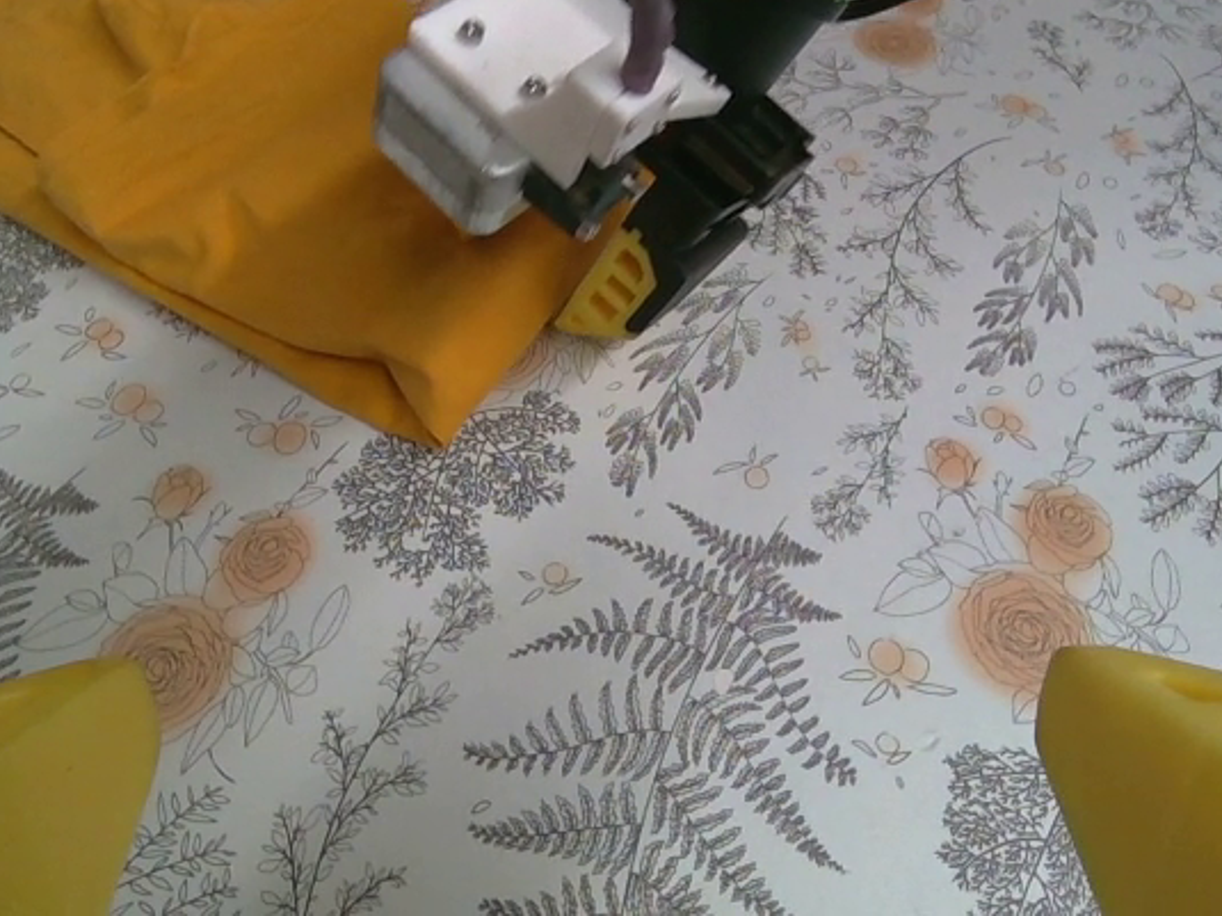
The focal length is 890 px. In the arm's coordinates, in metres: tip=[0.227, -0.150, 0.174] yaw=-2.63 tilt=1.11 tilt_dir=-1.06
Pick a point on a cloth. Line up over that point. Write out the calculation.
Cloth: at (131, 87)
Spot straight below the gripper: (604, 898)
Offset right in the picture ≈ -0.195 m
Offset up in the picture ≈ 0.296 m
Picture right, in the arm's axes = (cos(yaw), sin(yaw)) = (cos(-2.63), sin(-2.63)) = (-0.872, -0.490)
Picture up, in the arm's axes = (-sin(yaw), cos(yaw)) = (0.490, -0.872)
Move = offset right * picture right + offset up * picture up = -0.195 * (-0.872, -0.490) + 0.296 * (0.490, -0.872) = (0.315, -0.163) m
Goal = tip + move = (0.227, -0.150) + (0.315, -0.163) = (0.542, -0.313) m
Length of the move = sqrt(0.315^2 + (-0.163)^2) = 0.355 m
Lined up already (within 0.02 m)? 0.355 >= 0.02, so no
